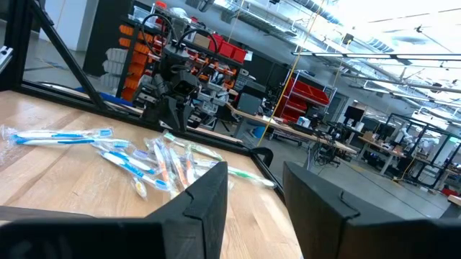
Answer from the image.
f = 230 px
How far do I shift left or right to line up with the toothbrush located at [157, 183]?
Maybe 15.0 centimeters to the left.
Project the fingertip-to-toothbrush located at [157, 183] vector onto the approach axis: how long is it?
Still 27.8 centimeters.
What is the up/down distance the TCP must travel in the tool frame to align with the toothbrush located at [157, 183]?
18.9 centimeters down relative to the gripper axis.
